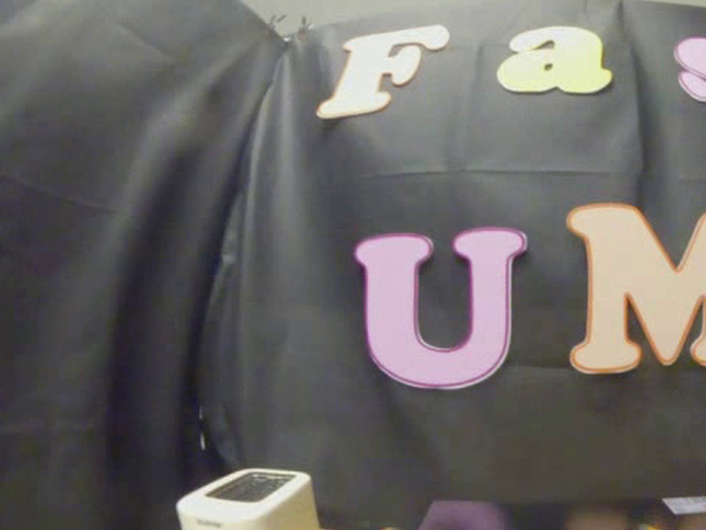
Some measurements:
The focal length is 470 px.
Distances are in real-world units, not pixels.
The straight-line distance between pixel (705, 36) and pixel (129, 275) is 128.3 cm.
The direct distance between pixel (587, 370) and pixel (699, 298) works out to 23.2 cm.
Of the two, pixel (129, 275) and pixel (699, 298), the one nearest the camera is pixel (699, 298).
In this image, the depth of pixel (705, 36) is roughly 72.8 cm.
